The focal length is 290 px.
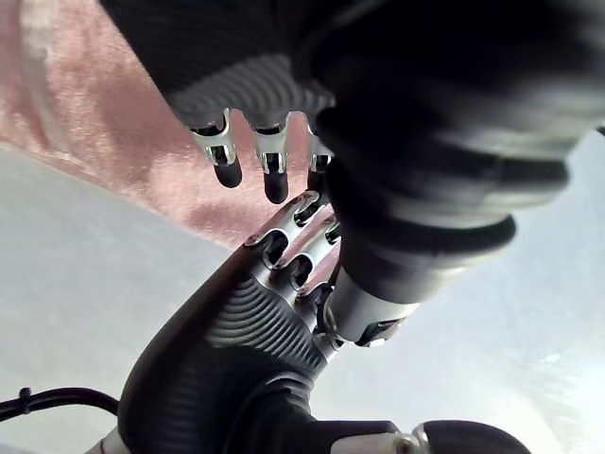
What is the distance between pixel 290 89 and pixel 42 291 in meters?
0.448

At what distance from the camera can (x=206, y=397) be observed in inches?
3.84

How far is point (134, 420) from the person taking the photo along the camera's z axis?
0.297 ft

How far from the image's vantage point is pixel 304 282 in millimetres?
138

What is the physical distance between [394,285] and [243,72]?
0.075 m

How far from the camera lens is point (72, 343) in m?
0.409

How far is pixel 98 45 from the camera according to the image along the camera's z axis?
0.220 meters

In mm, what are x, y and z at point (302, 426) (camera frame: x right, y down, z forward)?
(-3, 60, 91)

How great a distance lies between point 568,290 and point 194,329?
17.64 inches

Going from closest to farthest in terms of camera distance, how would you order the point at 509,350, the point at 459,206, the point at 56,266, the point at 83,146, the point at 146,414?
the point at 459,206 < the point at 146,414 < the point at 83,146 < the point at 56,266 < the point at 509,350

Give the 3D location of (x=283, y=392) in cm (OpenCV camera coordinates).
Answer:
(-1.1, 6.1, 11.1)

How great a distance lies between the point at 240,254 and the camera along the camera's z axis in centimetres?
13.4

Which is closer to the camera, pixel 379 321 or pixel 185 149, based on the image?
pixel 379 321

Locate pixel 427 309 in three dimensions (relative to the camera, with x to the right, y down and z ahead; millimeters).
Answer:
(153, 98, 376)

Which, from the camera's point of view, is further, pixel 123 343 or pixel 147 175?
pixel 123 343

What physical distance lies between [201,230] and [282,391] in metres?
0.237

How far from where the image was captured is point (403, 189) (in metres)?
0.063

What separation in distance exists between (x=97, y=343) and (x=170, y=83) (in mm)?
466

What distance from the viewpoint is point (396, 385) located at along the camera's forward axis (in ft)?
1.522

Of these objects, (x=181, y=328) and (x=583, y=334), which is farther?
(x=583, y=334)

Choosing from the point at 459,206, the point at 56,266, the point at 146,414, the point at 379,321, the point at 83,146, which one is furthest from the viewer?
the point at 56,266

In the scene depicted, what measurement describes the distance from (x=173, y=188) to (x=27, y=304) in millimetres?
279

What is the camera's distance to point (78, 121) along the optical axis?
25.3 centimetres
